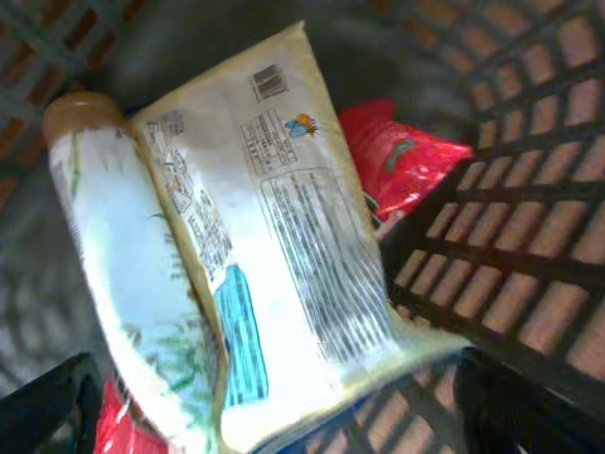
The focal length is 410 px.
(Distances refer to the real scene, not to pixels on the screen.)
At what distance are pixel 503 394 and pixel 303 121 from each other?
145 mm

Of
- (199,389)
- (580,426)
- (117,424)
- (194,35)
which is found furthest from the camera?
(194,35)

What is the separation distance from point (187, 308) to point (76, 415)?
116mm

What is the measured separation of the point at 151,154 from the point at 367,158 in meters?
0.125

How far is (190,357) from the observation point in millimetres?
188

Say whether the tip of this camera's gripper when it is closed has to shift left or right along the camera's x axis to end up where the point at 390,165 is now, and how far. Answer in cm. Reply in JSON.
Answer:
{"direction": "right", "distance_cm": 5.7}

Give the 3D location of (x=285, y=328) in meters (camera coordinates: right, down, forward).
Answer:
(-0.007, 0.041, 0.164)

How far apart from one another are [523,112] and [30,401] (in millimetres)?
278

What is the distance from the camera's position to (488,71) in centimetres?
25.9

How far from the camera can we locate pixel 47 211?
25.6cm

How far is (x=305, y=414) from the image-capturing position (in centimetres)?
15.3

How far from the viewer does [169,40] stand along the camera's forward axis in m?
0.259

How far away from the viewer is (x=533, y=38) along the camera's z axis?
22.4 centimetres

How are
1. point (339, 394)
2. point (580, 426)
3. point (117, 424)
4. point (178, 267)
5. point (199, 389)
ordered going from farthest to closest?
point (117, 424) → point (178, 267) → point (199, 389) → point (339, 394) → point (580, 426)

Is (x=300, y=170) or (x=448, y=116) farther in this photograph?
(x=448, y=116)

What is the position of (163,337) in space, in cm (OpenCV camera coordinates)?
(-6.4, 5.1, 18.5)

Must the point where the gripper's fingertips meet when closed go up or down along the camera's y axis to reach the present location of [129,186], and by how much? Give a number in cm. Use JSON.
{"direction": "up", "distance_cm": 5.5}

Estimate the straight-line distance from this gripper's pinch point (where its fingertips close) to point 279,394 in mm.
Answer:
71

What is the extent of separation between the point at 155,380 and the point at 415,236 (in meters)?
0.175

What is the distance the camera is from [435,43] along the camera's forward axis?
0.269 metres

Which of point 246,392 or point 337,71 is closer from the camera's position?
point 246,392

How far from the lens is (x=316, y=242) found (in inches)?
6.70

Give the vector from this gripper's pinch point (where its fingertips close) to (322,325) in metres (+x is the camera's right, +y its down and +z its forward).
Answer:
(0.013, 0.004, 0.065)

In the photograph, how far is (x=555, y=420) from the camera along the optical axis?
0.221 ft

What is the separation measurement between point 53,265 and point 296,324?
0.188 m

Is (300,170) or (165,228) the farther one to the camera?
(165,228)

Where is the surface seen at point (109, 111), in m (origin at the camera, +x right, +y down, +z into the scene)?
(-0.108, -0.064, 0.221)
